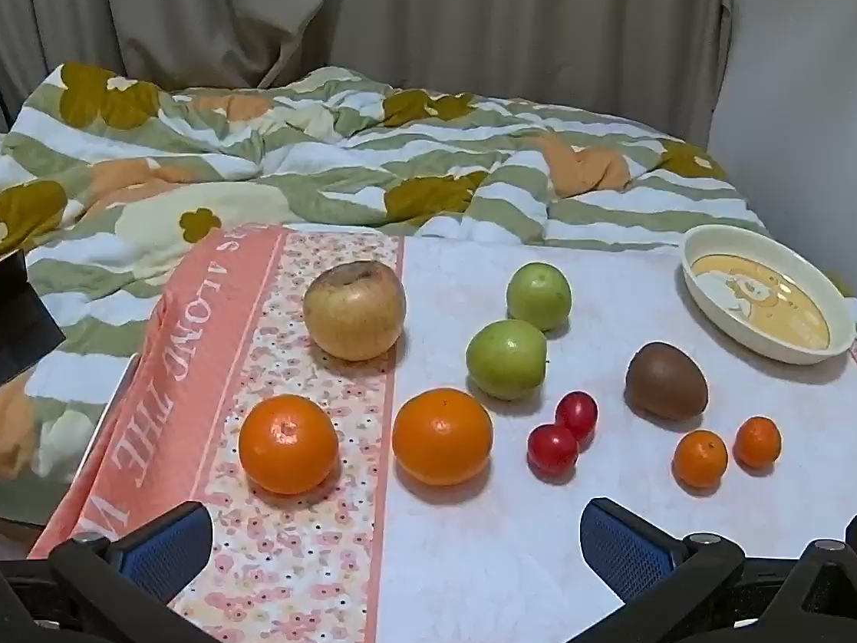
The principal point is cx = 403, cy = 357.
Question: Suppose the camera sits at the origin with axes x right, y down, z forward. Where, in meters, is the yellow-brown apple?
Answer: -0.028, -0.043, 0.368

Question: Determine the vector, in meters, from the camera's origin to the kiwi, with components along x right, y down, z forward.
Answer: 0.182, 0.003, 0.360

